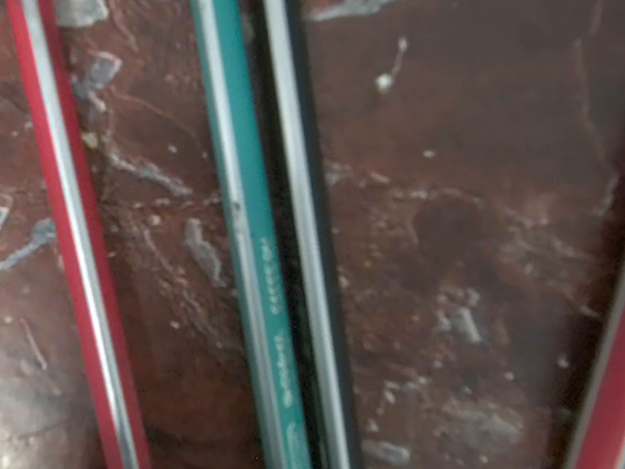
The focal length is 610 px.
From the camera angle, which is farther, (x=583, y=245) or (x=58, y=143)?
(x=583, y=245)

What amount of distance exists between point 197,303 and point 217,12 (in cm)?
4.4

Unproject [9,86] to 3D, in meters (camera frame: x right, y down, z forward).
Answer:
(-0.049, -0.023, 0.092)

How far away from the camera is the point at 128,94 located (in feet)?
0.317

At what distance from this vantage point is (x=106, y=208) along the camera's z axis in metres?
0.098

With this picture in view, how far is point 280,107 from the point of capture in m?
0.097

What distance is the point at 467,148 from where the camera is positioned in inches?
4.29

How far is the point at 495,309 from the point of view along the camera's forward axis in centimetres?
11.3

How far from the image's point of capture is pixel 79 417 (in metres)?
0.101

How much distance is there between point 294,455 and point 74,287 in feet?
0.141

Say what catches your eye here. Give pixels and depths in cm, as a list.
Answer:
- pencils (56,148): 9.0 cm

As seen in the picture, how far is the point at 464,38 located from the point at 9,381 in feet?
0.298

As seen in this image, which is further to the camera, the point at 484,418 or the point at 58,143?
the point at 484,418

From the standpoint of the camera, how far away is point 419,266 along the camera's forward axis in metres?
0.110

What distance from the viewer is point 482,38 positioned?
0.108 metres

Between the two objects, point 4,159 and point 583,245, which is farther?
point 583,245

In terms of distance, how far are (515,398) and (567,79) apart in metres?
0.048

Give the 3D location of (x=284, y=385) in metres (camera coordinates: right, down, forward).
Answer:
(-0.005, 0.022, 0.101)
